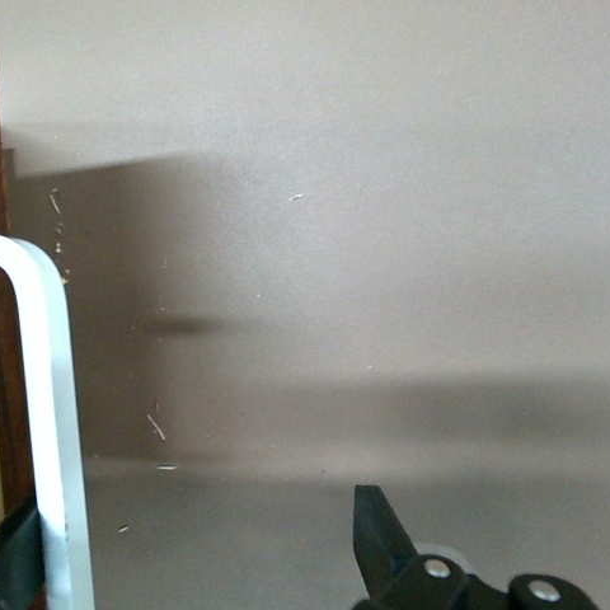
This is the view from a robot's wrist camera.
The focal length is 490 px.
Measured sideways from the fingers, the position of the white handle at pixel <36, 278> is 1.6 inches to the left.
